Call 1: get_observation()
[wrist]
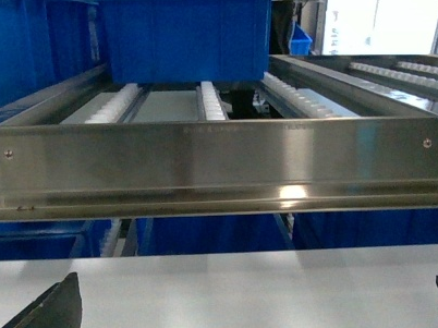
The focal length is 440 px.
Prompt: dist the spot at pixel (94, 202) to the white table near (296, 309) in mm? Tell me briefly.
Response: They're about 229 millimeters apart.

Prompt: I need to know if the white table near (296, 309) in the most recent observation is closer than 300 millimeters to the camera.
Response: No

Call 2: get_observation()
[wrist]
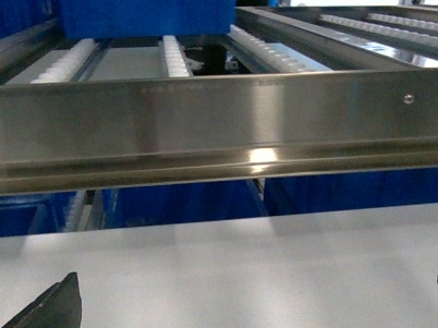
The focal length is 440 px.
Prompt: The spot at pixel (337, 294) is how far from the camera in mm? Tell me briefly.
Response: It's 394 millimeters away.

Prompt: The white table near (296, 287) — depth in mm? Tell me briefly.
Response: That's 401 millimeters.

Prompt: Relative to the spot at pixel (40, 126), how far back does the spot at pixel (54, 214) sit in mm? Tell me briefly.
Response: Something like 670 millimeters.

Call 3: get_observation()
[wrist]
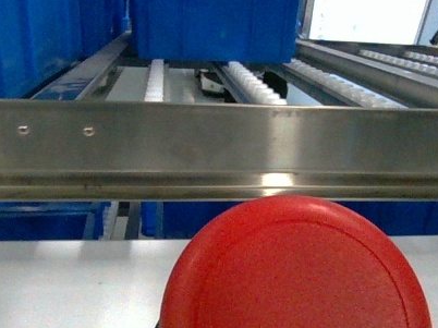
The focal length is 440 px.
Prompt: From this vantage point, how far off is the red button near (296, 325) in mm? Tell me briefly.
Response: The depth is 61 millimeters.

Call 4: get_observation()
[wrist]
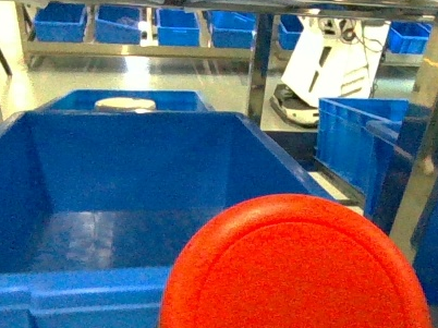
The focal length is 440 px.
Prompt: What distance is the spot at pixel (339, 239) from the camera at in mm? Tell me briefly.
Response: Maybe 63 millimeters.

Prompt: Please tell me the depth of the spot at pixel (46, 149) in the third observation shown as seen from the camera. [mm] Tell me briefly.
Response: Estimated at 399 millimeters.

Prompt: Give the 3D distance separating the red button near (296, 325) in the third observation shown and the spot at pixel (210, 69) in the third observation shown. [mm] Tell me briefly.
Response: It comes to 852 millimeters.

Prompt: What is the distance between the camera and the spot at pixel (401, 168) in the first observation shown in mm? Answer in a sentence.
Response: The spot at pixel (401, 168) in the first observation shown sits about 441 millimeters away.

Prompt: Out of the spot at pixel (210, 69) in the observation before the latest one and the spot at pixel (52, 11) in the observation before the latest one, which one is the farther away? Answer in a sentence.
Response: The farther one is the spot at pixel (210, 69) in the observation before the latest one.

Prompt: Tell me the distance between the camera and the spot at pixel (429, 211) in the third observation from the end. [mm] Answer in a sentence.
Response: The spot at pixel (429, 211) in the third observation from the end sits about 506 millimeters away.

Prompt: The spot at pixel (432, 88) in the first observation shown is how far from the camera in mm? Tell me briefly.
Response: Roughly 888 millimeters from the viewpoint.

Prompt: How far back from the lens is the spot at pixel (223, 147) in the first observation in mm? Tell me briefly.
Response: About 422 millimeters.

